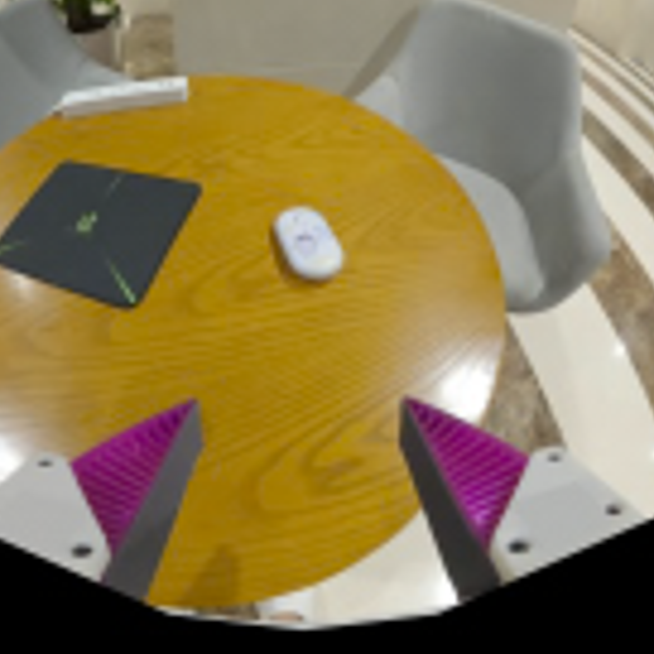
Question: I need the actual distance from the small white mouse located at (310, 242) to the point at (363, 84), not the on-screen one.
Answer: 39.5 inches

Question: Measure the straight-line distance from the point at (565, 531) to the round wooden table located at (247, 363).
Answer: 13.5 inches

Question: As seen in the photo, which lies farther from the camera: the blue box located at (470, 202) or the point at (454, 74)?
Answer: No blue box in view, so I can't say.

